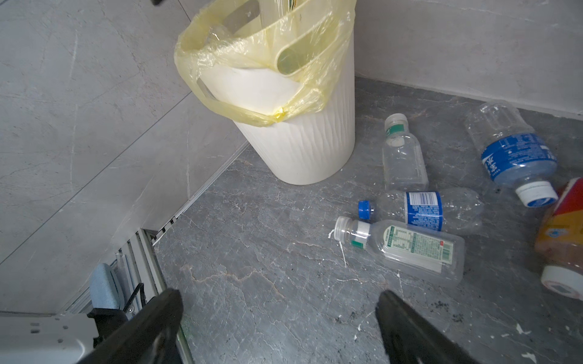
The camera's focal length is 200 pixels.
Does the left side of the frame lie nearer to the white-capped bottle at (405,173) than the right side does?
No.
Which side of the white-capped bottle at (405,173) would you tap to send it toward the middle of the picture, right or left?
Right.
